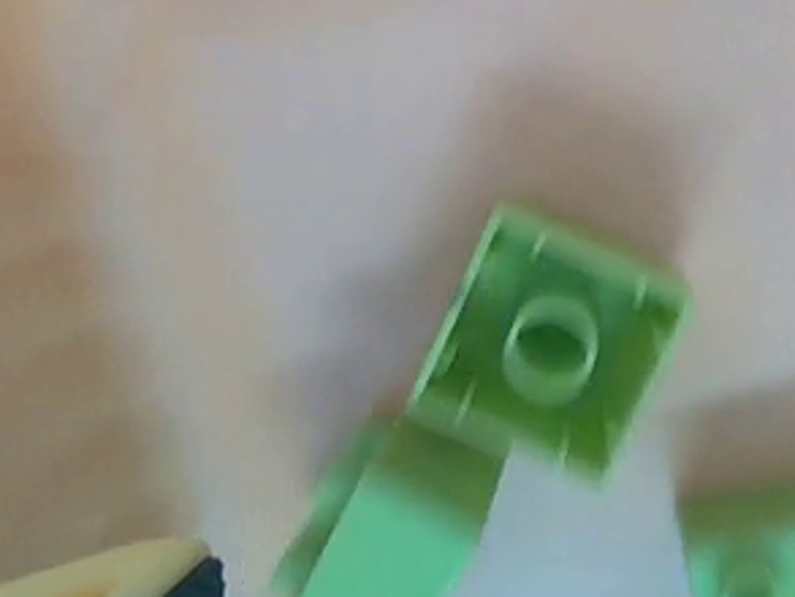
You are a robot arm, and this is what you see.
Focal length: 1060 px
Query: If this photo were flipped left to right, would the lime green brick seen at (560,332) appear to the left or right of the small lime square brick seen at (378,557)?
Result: left
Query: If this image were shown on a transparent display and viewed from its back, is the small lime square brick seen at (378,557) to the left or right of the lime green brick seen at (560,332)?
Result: right
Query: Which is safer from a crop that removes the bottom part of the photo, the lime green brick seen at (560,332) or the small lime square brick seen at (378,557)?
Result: the lime green brick
